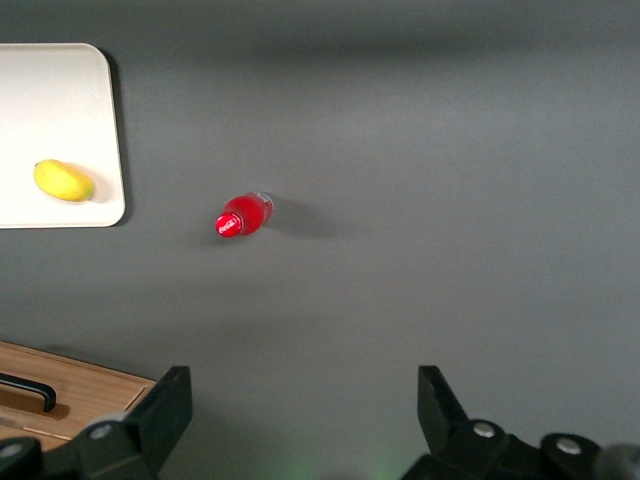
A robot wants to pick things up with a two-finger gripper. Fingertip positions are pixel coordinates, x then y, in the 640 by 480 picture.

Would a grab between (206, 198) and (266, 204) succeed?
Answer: No

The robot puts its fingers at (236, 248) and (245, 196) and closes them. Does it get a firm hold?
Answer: Yes

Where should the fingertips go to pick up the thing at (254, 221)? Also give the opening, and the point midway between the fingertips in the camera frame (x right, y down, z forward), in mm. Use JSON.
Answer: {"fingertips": [[212, 201], [257, 240]], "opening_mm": 71, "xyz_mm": [-108, -24, 468]}

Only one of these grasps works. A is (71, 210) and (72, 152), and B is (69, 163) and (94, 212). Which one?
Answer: A

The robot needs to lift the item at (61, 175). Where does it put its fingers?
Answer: [[57, 200], [77, 163]]

